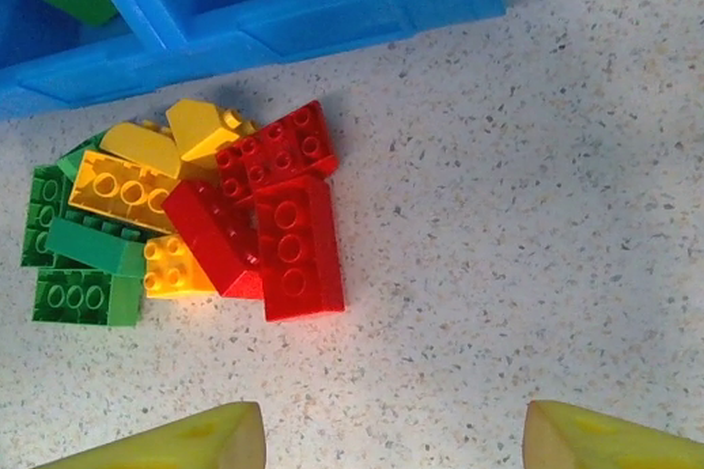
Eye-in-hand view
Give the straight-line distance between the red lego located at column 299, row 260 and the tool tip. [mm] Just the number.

157

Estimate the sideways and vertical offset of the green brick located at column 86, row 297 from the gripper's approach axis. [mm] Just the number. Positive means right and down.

(-170, 92)

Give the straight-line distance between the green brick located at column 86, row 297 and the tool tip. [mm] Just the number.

264

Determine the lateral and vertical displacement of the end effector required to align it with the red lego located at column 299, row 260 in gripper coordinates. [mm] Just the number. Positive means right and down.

(-41, 47)

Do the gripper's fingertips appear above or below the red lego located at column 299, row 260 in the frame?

below

